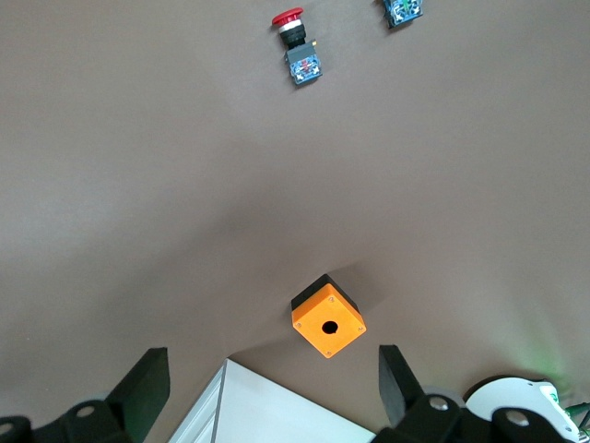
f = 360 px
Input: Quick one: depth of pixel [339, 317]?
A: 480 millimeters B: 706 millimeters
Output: A
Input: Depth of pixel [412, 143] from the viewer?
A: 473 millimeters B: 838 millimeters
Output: A
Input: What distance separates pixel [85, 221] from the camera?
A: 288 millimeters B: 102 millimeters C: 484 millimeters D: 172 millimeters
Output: C
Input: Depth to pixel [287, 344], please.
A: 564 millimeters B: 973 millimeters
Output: A
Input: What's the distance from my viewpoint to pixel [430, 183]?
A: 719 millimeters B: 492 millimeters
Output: B
